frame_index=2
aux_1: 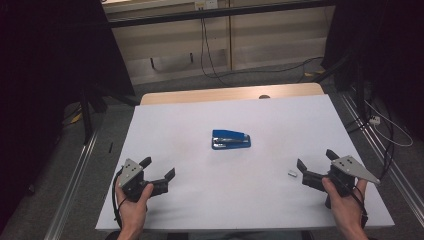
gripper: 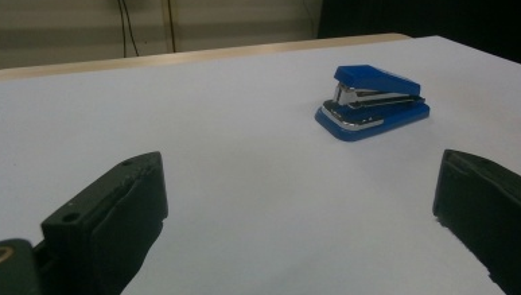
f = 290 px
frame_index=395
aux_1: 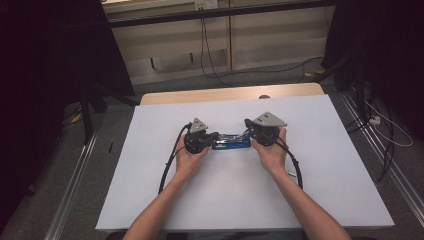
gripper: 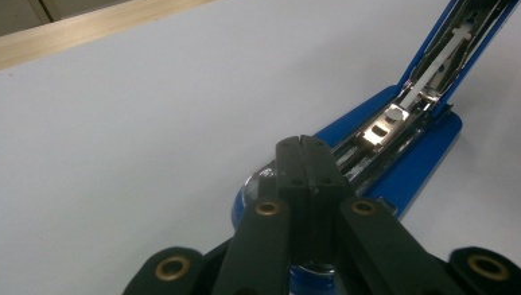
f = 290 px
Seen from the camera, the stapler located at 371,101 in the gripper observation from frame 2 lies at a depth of 29.3 cm.
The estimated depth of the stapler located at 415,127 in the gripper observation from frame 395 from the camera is 13.6 cm.
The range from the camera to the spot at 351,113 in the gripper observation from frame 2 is 29.0 cm.
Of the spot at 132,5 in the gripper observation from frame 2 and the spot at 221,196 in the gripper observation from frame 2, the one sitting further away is the spot at 132,5 in the gripper observation from frame 2.
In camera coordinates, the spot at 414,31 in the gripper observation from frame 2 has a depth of 103.8 cm.
